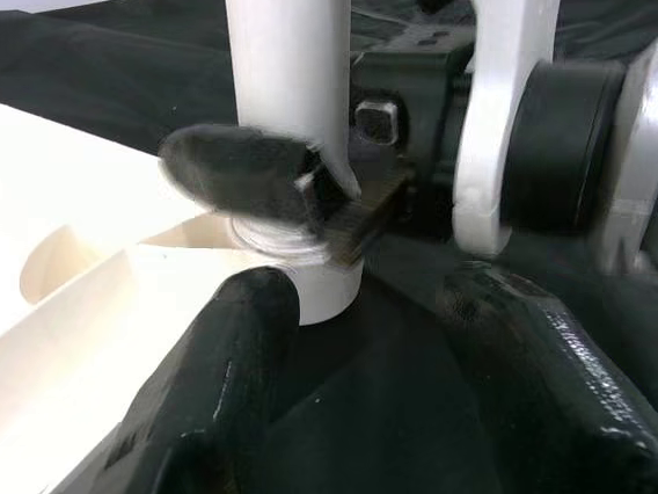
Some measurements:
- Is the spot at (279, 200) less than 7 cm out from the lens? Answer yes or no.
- No.
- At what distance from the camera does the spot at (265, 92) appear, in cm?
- I'd say 11.9 cm.
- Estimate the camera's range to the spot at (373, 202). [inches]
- I'd say 4.5 in.
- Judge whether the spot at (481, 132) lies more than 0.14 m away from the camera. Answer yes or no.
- No.
